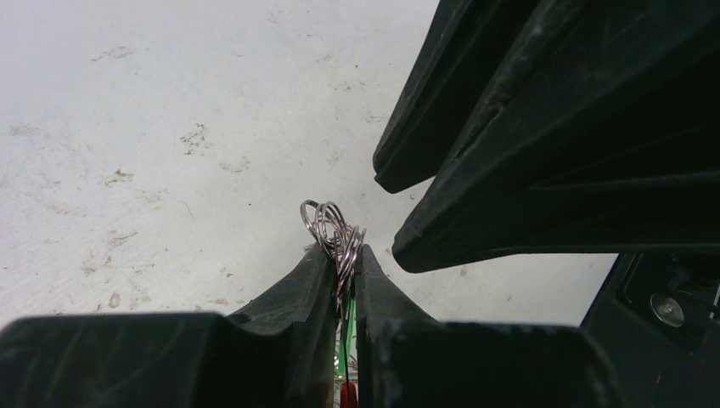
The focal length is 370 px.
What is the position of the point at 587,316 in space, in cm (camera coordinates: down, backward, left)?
(9.2, -30.9, -19.5)

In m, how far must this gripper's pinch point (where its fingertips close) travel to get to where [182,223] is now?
0.19

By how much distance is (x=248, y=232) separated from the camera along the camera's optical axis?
29.4 cm

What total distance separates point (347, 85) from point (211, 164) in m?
0.18

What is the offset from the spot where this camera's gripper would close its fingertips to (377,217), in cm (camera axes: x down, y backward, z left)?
(-0.9, -17.4, -2.2)

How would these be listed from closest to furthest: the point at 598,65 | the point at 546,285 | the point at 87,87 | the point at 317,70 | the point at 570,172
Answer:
the point at 598,65 → the point at 570,172 → the point at 546,285 → the point at 87,87 → the point at 317,70

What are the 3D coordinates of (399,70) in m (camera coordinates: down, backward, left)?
(-0.166, -0.440, -0.050)

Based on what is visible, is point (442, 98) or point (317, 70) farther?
point (317, 70)

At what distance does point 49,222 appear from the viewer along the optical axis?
10.62 inches

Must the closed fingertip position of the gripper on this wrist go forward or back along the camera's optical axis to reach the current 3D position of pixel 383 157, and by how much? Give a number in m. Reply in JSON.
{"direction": "back", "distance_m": 0.047}

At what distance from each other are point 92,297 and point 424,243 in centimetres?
26.1

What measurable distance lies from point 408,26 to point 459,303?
377 millimetres

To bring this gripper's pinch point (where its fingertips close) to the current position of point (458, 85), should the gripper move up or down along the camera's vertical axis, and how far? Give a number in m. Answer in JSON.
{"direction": "up", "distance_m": 0.045}

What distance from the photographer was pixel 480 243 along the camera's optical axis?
0.282 feet

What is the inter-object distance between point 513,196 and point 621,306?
0.33 meters

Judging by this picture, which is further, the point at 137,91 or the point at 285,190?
the point at 137,91

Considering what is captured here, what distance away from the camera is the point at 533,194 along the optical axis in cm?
7.2

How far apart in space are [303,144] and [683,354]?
0.38m

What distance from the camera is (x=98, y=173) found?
0.30m

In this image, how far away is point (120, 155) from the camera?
31.0 centimetres

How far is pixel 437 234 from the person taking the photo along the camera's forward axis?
3.20 inches

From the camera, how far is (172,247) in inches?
10.87

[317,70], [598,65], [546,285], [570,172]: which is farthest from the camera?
[317,70]

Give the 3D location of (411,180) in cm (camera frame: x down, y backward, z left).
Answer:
(-0.8, -10.9, -1.6)

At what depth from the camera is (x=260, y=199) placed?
312mm

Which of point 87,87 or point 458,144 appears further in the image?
point 87,87

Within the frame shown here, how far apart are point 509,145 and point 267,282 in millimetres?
244
